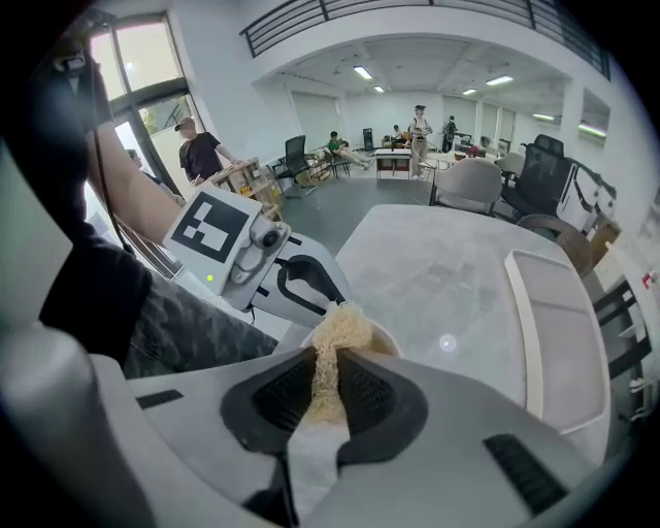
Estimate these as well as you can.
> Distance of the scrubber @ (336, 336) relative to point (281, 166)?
284 centimetres.
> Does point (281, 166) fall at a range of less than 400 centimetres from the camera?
Yes.
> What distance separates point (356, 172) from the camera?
285 centimetres.
